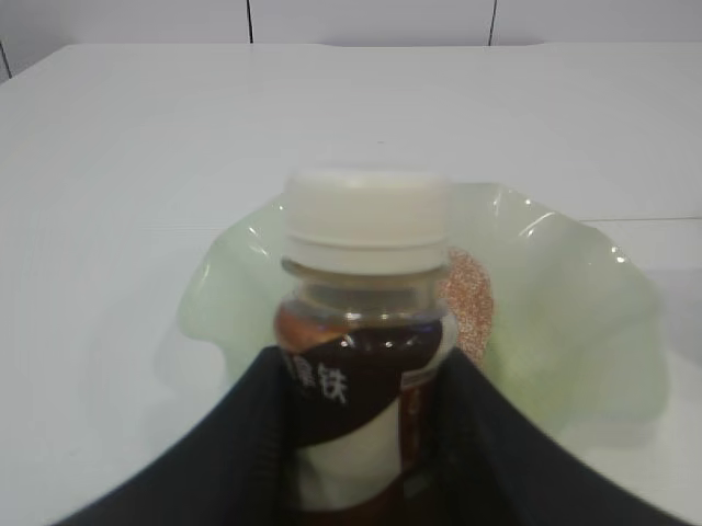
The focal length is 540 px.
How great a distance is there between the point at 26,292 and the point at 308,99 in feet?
1.37

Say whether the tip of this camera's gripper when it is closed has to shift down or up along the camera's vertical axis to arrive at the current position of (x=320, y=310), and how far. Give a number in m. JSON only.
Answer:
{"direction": "up", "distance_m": 0.019}

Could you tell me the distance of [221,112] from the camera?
2.038 feet

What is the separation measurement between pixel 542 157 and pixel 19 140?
0.52m

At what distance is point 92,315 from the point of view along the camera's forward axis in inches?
12.50

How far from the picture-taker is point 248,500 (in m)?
0.08

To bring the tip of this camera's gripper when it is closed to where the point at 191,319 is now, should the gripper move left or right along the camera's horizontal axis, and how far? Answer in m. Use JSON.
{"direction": "left", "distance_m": 0.073}

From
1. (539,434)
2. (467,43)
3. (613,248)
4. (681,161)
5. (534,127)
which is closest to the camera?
(539,434)

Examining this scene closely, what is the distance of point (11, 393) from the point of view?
267 mm

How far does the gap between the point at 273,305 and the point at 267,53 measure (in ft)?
2.20

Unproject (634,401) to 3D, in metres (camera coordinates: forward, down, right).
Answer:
(0.216, 0.062, 0.112)

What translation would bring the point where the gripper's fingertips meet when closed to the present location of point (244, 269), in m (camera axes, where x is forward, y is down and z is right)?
(0.165, -0.019, -0.059)

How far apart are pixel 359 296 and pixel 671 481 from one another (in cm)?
20.7

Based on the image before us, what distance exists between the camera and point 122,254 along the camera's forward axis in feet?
1.22

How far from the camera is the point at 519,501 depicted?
6.6cm

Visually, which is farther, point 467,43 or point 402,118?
point 467,43

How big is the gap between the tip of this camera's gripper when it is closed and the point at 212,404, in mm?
164

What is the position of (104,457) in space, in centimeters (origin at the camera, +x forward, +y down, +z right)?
(23.7, 9.3, -10.8)

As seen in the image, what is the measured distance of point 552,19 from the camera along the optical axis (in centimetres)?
90.0

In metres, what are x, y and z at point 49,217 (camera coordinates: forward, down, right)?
(0.413, -0.021, -0.229)

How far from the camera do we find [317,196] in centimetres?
9.8

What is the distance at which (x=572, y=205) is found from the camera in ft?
1.44

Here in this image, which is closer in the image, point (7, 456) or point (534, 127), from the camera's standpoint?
point (7, 456)

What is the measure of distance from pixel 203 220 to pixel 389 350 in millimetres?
342

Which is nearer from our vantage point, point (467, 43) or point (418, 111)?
point (418, 111)

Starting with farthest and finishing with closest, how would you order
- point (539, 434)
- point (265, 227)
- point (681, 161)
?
1. point (681, 161)
2. point (265, 227)
3. point (539, 434)

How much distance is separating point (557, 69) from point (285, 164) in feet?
1.62
